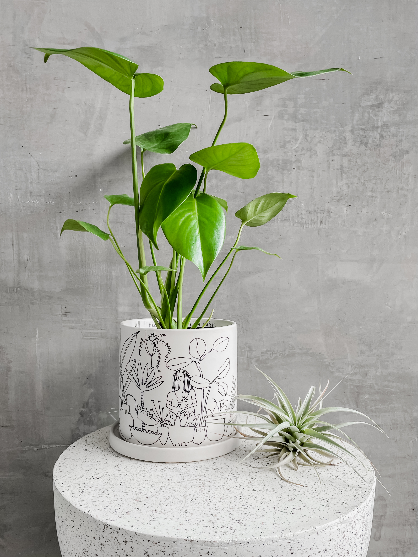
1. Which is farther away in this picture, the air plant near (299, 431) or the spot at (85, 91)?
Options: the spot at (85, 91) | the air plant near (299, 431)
the spot at (85, 91)
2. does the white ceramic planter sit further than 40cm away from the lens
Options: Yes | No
Yes
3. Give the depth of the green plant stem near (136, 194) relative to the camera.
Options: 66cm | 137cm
66cm
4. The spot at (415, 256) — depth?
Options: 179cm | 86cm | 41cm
86cm
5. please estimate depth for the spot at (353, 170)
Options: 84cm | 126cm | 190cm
84cm
